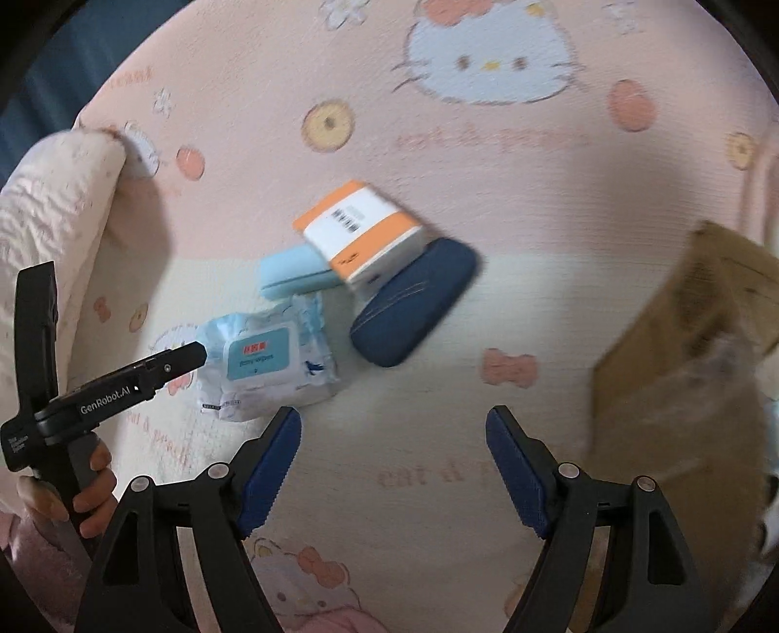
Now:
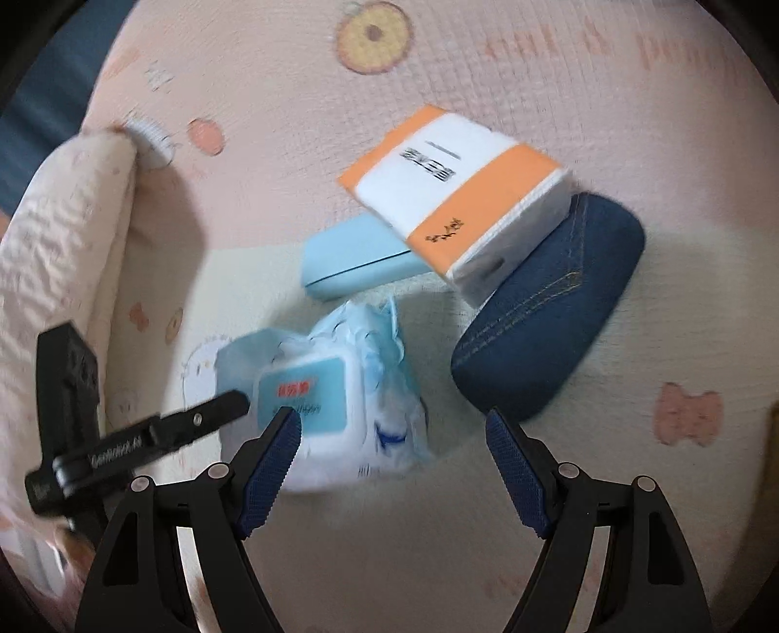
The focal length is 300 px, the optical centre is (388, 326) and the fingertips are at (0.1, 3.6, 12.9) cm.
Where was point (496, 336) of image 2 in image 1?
[374, 316]
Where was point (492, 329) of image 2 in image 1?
[372, 312]
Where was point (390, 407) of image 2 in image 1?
[315, 352]
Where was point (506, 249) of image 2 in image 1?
[381, 269]
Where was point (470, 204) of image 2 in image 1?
[364, 244]
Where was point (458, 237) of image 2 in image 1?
[355, 262]
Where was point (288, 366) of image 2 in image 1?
[251, 335]
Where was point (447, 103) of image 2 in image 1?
[365, 178]
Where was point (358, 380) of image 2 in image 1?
[297, 339]
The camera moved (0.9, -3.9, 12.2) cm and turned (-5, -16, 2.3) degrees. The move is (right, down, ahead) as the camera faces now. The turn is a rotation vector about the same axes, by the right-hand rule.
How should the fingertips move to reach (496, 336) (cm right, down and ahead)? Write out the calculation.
In image 1: (374, 316)
Lens distortion: small
With the camera's turn undone = (374, 316) rotated by (5, 16, -2.3) degrees = (458, 288)
Disparity in y = 288 - 336 = -48 px
Pixels from centre = 288 - 326 = -38 px
Depth = (focal length × move down - pixels from centre × move ahead) / disparity = (300 × (-3.9) - (-38) × 12.2) / (-48) = (-1170 - (-463.6)) / (-48) = -706.4 / (-48) = 14.7 cm
Right of the camera ≈ 5.5 cm
Down from the camera ≈ 0.5 cm
From the fingertips = (right, down, depth) - fingertips = (5.5, 0.5, 14.7) - (0.1, 3.6, 12.9) = (5.4, -3.1, 1.8) cm
Between the fingers? no
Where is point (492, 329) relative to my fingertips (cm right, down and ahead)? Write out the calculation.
In image 1: (372, 312)
Lens distortion: small
With the camera's turn undone = (372, 312) rotated by (5, 16, -2.3) degrees = (456, 284)
Disparity in y = 284 - 329 = -45 px
Pixels from centre = 284 - 326 = -42 px
Depth = (focal length × move down - pixels from centre × move ahead) / disparity = (300 × (-3.9) - (-42) × 12.2) / (-45) = (-1170 - (-512.4)) / (-45) = -657.6 / (-45) = 14.6 cm
Right of the camera ≈ 5.3 cm
Down from the camera ≈ 0.2 cm
From the fingertips = (right, down, depth) - fingertips = (5.3, 0.2, 14.6) - (0.1, 3.6, 12.9) = (5.2, -3.4, 1.7) cm
Between the fingers? no
